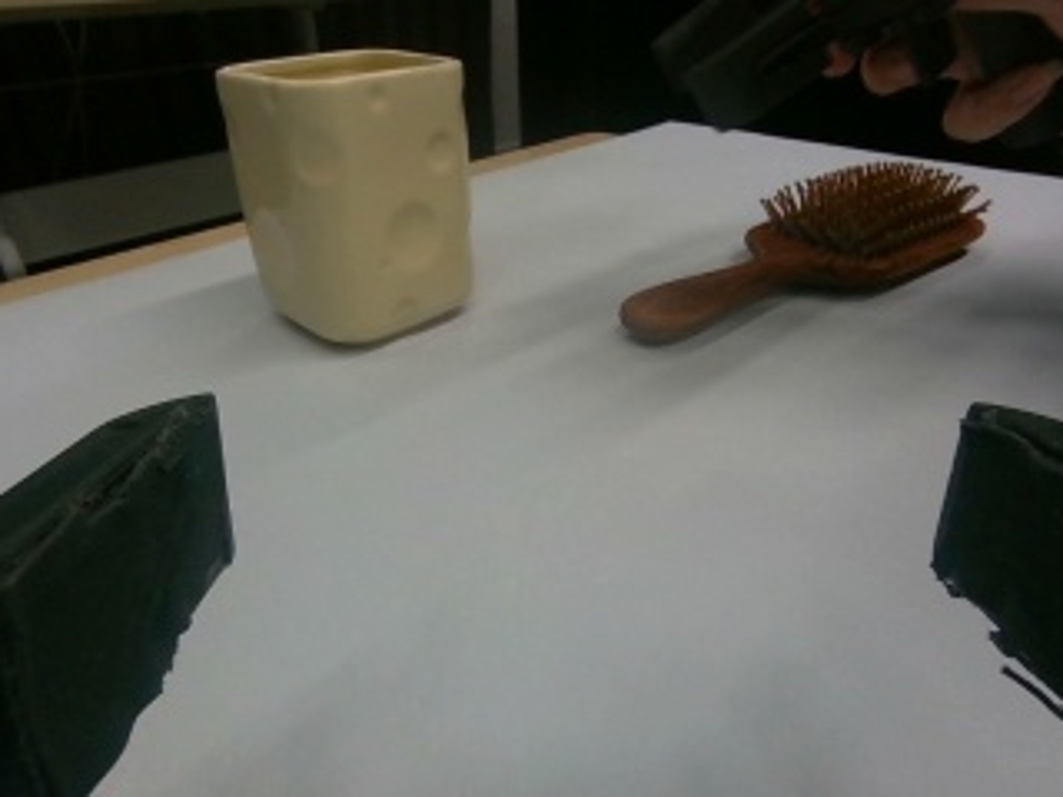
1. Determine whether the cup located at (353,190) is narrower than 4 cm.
Nope.
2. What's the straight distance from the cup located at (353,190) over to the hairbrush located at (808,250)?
23.1 cm.
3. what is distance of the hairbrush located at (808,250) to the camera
36.8 cm.
